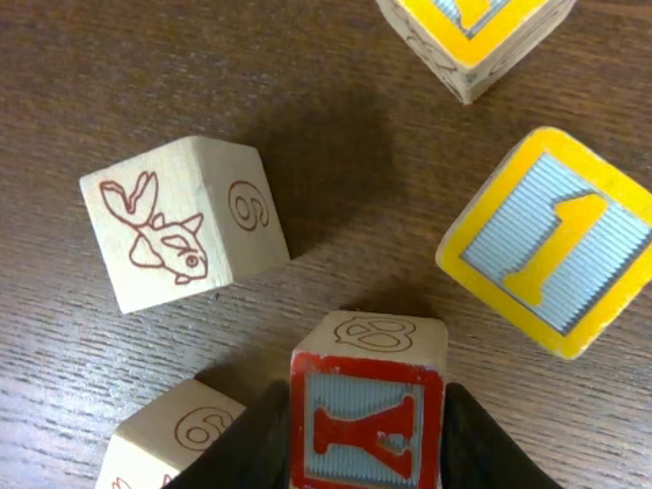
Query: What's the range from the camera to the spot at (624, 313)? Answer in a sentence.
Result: The camera depth at the spot at (624, 313) is 98 millimetres.
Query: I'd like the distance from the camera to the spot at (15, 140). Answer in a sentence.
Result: Seen from the camera, the spot at (15, 140) lies at a depth of 144 millimetres.
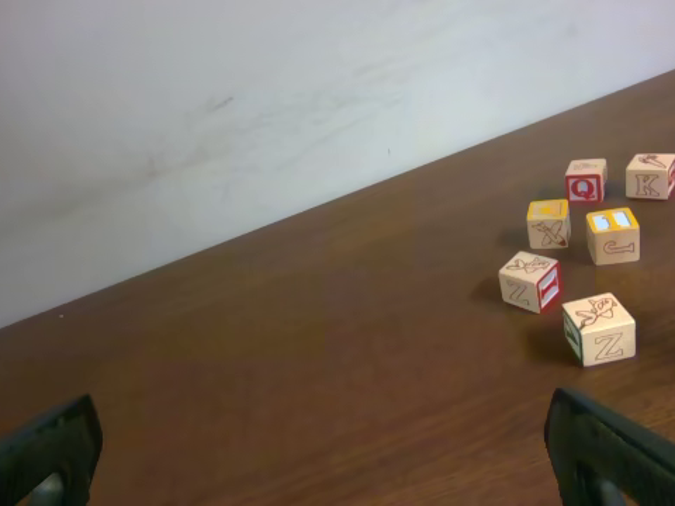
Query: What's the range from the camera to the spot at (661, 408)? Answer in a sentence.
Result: The camera depth at the spot at (661, 408) is 251 millimetres.
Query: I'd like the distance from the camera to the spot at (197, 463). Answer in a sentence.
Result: Seen from the camera, the spot at (197, 463) lies at a depth of 324 millimetres.
